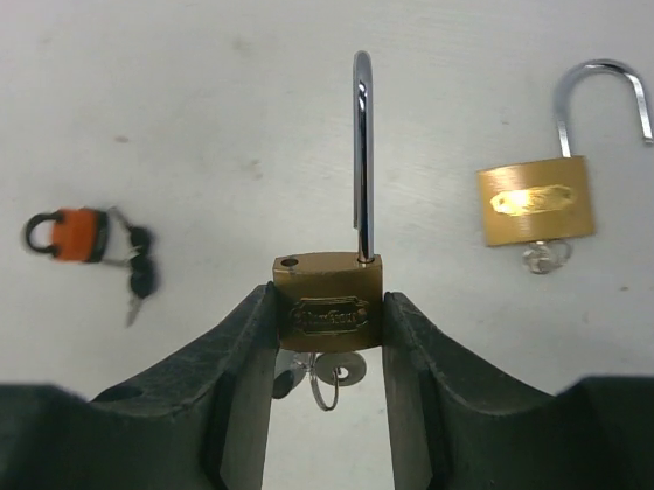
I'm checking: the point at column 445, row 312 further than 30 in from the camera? no
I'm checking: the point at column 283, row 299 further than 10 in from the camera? no
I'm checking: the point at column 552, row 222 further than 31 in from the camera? no
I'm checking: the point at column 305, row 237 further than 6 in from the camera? yes
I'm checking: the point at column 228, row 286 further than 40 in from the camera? no
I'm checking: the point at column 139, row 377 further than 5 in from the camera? no
